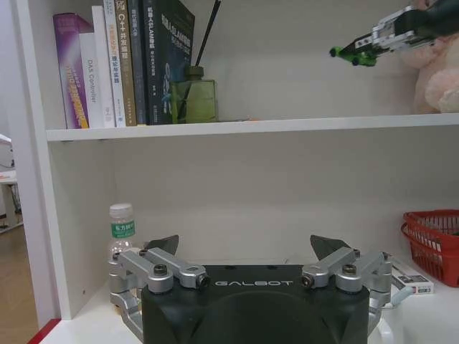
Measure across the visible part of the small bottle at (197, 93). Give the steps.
Physical span ~ 8.8 cm
Edge pixels: (172, 95), (215, 93)
Apparent span = sqrt((215 - 172)**2 + (95 - 93)**2) = 43 px
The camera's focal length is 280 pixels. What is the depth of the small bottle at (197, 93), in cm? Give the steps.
Distance from the camera = focal length * physical span / apparent span = 280 * 8.8 / 43 = 57.3 cm
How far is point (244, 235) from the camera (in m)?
0.73
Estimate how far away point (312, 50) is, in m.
0.66
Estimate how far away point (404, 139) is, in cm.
68.7
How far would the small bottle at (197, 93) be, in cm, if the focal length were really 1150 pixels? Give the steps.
Distance from the camera = focal length * physical span / apparent span = 1150 * 8.8 / 43 = 235.3 cm
